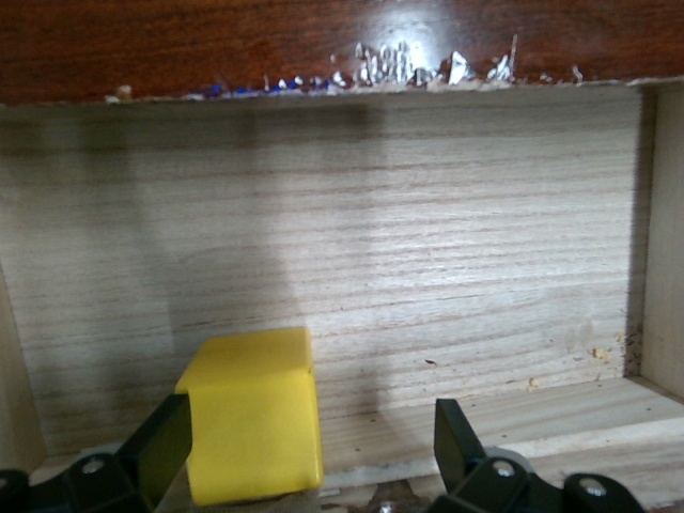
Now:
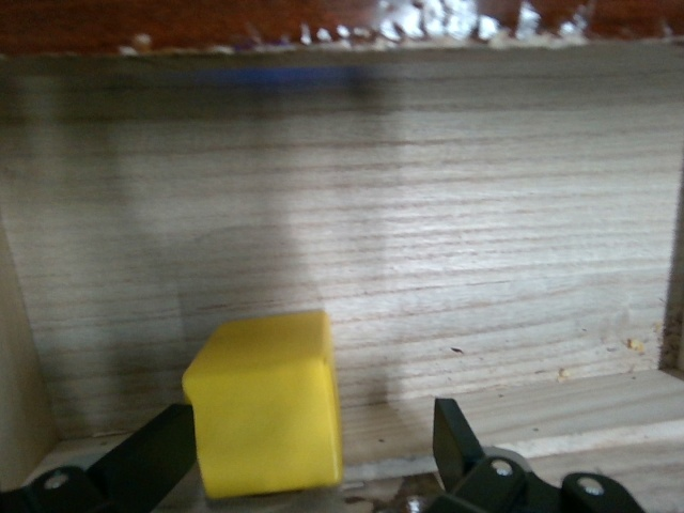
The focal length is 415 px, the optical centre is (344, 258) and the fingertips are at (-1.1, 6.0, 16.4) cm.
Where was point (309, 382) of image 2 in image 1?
[294, 392]
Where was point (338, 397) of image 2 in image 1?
[318, 408]
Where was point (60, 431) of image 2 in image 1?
[47, 447]
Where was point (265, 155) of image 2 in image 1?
[245, 181]
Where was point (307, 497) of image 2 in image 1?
[285, 505]
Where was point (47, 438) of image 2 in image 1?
[38, 454]
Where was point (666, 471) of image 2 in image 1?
[624, 473]
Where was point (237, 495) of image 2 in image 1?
[222, 502]
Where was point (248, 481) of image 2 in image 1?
[234, 487]
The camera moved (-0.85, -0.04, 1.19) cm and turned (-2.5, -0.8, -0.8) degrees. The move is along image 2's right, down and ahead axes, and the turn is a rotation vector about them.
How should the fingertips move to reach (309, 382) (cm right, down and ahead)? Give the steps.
Match in image 1: (294, 392)
Lens distortion: small
Corrected for the turn = (294, 392) rotated by (2.5, 0.8, 0.8) degrees = (299, 371)
Disparity in y = 371 − 382 = -11 px
Pixels from centre = 371 − 258 = 113 px
Depth = (focal length × move down − pixels from centre × move ahead) ÷ disparity = (415 × (-0.04) − 113 × 1.19) ÷ (-11) = (-16.6 − 134.47) ÷ (-11) = -151.07 ÷ (-11) = 13.7 cm
Right of the camera = (x − centre x) × depth ÷ focal length = (309 − 344) × 13.7 ÷ 415 = -1.2 cm
Down from the camera = (y − centre y) × depth ÷ focal length = (382 − 258) × 13.7 ÷ 415 = 4.1 cm
Offset = (right, down, depth) − fingertips = (-1.2, 4.1, 13.7) − (-1.1, 6.0, 16.4) = (-0.1, -1.9, -2.7) cm
Between the fingers? no
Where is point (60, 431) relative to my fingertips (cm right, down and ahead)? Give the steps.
Match in image 1: (47, 447)
Lens distortion: small
Corrected for the turn = (47, 447) rotated by (2.5, 0.8, 0.8) degrees = (59, 420)
Disparity in y = 420 − 431 = -11 px
Pixels from centre = 420 − 258 = 162 px
Depth = (focal length × move down − pixels from centre × move ahead) ÷ disparity = (415 × (-0.04) − 162 × 1.19) ÷ (-11) = (-16.6 − 192.78) ÷ (-11) = -209.38 ÷ (-11) = 19.0 cm
Right of the camera ≈ -13.2 cm
Down from the camera ≈ 8.1 cm
Offset = (right, down, depth) − fingertips = (-13.2, 8.1, 19.0) − (-1.1, 6.0, 16.4) = (-12.1, 2.1, 2.6) cm
Between the fingers? no
